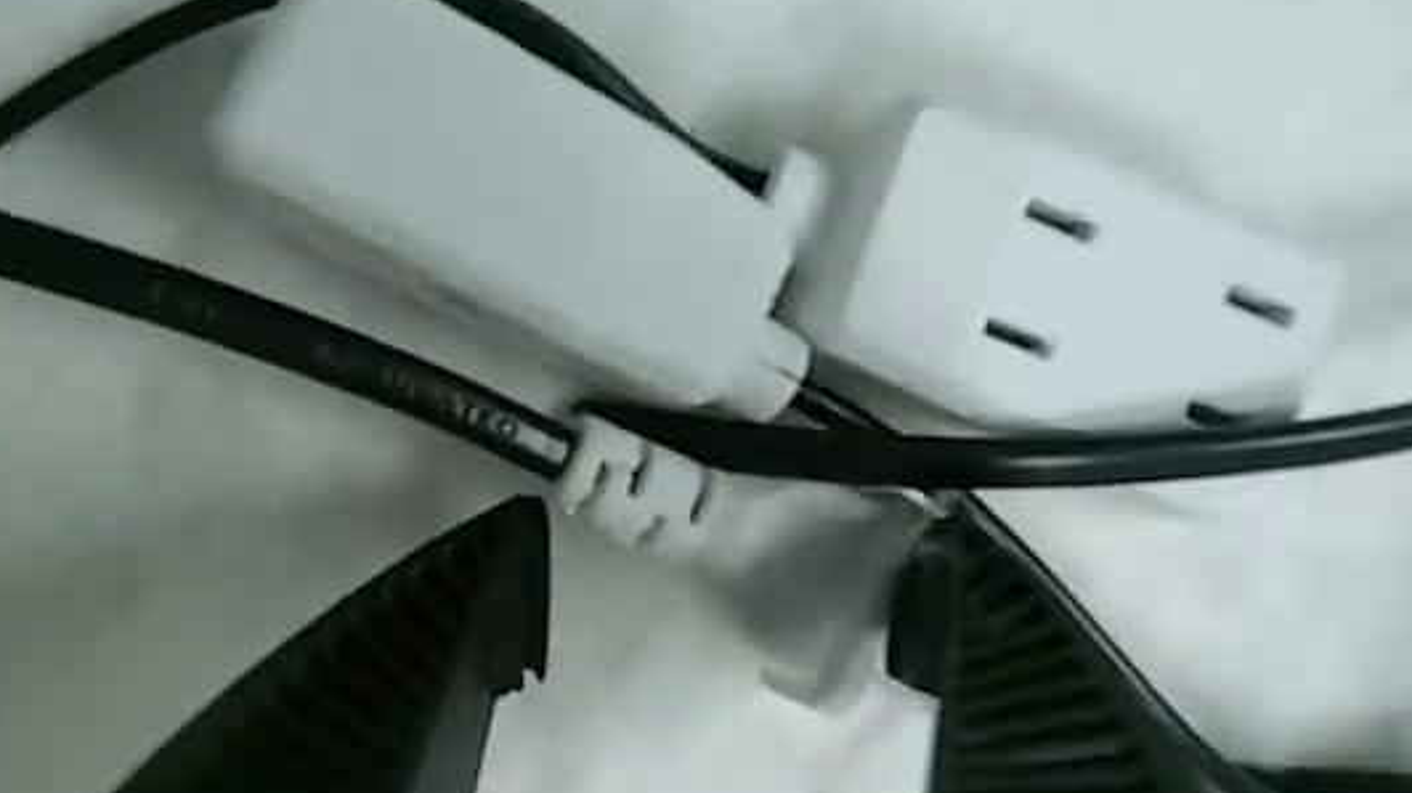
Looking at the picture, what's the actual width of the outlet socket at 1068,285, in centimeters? 2.6 cm
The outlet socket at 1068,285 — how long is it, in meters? 0.049 m
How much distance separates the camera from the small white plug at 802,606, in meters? 0.135 m
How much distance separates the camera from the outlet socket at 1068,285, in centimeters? 11.5 cm
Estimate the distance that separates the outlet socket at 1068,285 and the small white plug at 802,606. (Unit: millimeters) 45 mm
